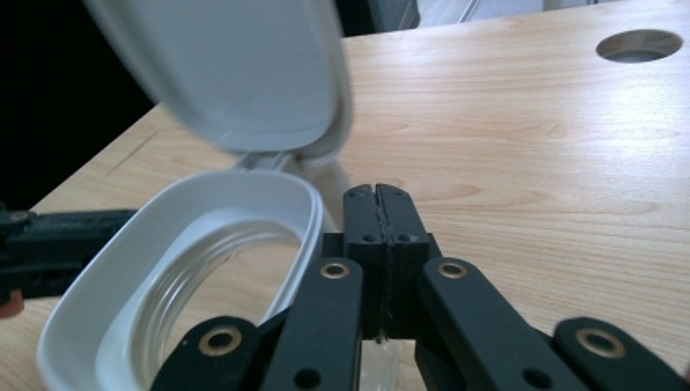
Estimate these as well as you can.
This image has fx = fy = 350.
Input: Can you tell how far the spot at pixel column 415, row 277 is from the camera?
(A) 2 cm
(B) 8 cm
(C) 4 cm
(D) 1 cm
Output: (B)
Input: How far away from the viewer does the spot at pixel column 581, row 126 sit?
(A) 22 cm
(B) 35 cm
(C) 14 cm
Output: (A)
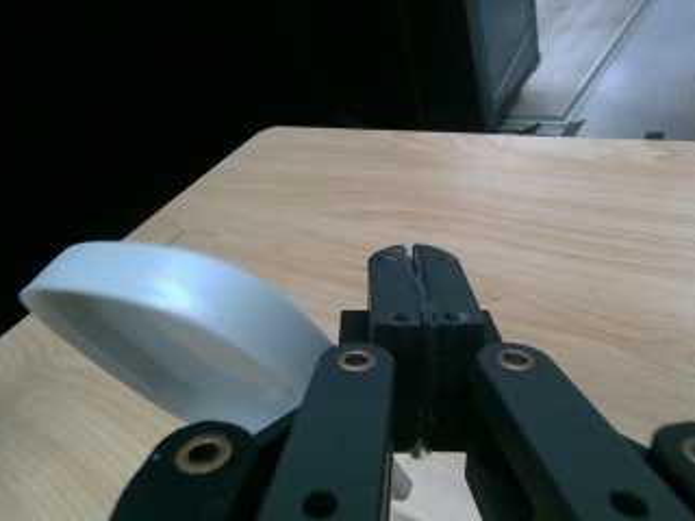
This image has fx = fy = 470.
Input: Can you tell how far the spot at pixel column 639, row 142 is from the camera?
(A) 105 cm
(B) 60 cm
(C) 34 cm
Output: (C)
Input: How far away from the viewer does the spot at pixel column 311, row 229 sit?
(A) 87 cm
(B) 40 cm
Output: (B)
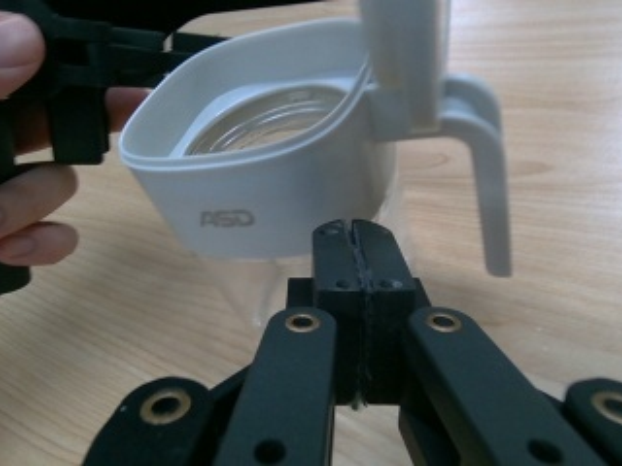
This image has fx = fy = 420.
Input: Can you tell how far the spot at pixel column 424, row 404 is from the camera?
(A) 17 cm
(B) 11 cm
(C) 7 cm
(D) 5 cm
Output: (C)
Input: How far away from the viewer does the spot at pixel column 175, row 391 sit?
(A) 10 cm
(B) 6 cm
(C) 16 cm
Output: (B)
